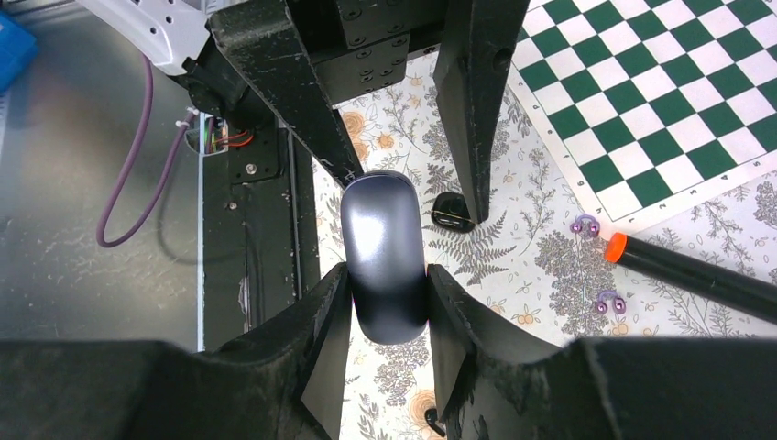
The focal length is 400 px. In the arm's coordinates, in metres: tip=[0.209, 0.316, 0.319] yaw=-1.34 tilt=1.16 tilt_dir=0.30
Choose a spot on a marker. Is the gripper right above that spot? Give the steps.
Marker: at (716, 283)
Going straight down, the gripper lands at: (390, 273)
Offset right in the picture ≈ 0.275 m
Offset up in the picture ≈ 0.025 m (measured parallel to the ground, though from here the point appears below the landing spot)
Picture right, in the arm's axes = (cos(yaw), sin(yaw)) = (cos(-1.34), sin(-1.34)) = (0.229, -0.973)
Picture up, in the arm's axes = (-sin(yaw), cos(yaw)) = (0.973, 0.229)
Move = offset right * picture right + offset up * picture up = 0.275 * (0.229, -0.973) + 0.025 * (0.973, 0.229) = (0.087, -0.262) m
Goal = tip + move = (0.209, 0.316) + (0.087, -0.262) = (0.296, 0.054) m
Distance to move = sqrt(0.087^2 + (-0.262)^2) = 0.276 m
Lined up (within 0.02 m)? 0.276 >= 0.02, so no
